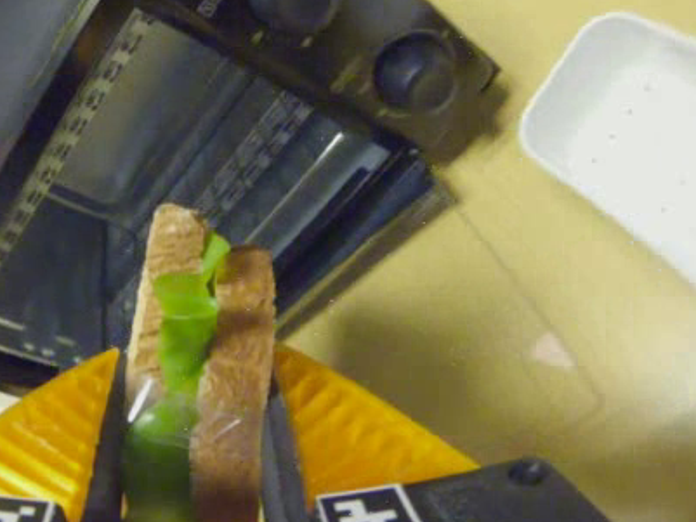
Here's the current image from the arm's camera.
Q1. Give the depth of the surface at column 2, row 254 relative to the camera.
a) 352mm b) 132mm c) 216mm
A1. c)

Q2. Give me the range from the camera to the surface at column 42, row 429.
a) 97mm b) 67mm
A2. a)

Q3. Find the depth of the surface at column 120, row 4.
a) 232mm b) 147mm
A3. b)

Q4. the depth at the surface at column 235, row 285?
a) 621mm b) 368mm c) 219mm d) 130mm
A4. d)

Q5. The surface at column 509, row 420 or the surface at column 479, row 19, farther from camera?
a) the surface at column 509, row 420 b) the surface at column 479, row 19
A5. b)

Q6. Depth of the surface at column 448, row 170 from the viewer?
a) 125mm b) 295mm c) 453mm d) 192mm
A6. b)

